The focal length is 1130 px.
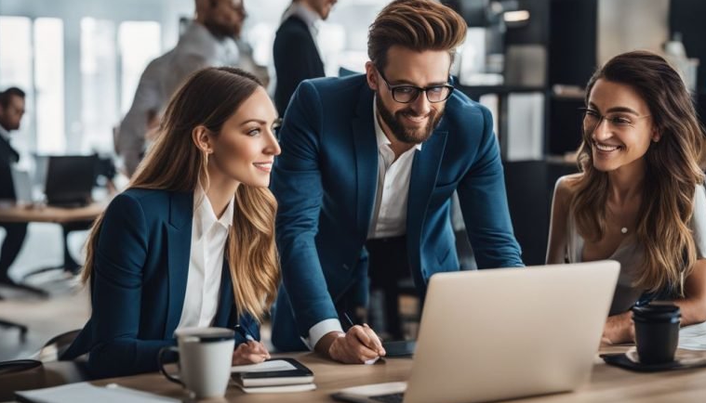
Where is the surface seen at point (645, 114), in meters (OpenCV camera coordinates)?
(0.74, -0.22, 2.83)

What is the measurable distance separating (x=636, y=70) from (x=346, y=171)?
2.57ft

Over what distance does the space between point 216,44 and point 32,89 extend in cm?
172

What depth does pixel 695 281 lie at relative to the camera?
8.83 ft

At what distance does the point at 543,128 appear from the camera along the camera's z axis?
289 inches

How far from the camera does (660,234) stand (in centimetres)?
270

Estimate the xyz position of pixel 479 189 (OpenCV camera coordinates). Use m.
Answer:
(0.34, -0.03, 2.98)

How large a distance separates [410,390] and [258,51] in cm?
585

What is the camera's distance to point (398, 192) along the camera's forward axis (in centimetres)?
306

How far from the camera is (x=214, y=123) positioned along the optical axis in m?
2.59

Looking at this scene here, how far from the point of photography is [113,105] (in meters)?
6.84

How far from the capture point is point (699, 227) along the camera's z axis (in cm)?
277

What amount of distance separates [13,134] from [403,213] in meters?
3.82

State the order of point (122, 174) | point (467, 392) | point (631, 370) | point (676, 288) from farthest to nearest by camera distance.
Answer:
1. point (122, 174)
2. point (676, 288)
3. point (631, 370)
4. point (467, 392)

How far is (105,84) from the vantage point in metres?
6.81

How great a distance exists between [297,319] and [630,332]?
2.44 ft

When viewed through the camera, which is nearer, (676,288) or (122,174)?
(676,288)

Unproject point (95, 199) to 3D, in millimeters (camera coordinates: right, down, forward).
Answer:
(-1491, -14, 6539)

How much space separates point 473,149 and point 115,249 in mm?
1021

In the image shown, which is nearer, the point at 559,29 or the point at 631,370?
the point at 631,370

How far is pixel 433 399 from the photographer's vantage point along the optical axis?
71.2 inches

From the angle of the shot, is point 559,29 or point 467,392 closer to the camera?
point 467,392

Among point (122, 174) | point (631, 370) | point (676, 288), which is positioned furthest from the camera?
point (122, 174)
